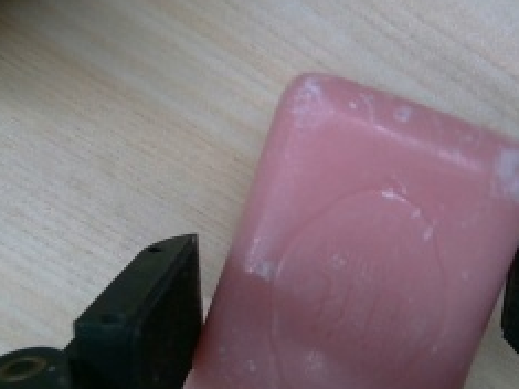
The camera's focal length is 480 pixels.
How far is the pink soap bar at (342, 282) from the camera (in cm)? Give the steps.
Real size ~ 4.4 cm
Endpoints: (232, 243), (479, 332)
Size in pixels = sqrt((479 - 232)**2 + (332 - 243)**2) = 263 px
Distance from the camera = focal length * real size / size in pixels = 480 * 4.4 / 263 = 8.0 cm
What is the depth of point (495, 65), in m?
0.112
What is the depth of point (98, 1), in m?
0.115
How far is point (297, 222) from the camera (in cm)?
7.8
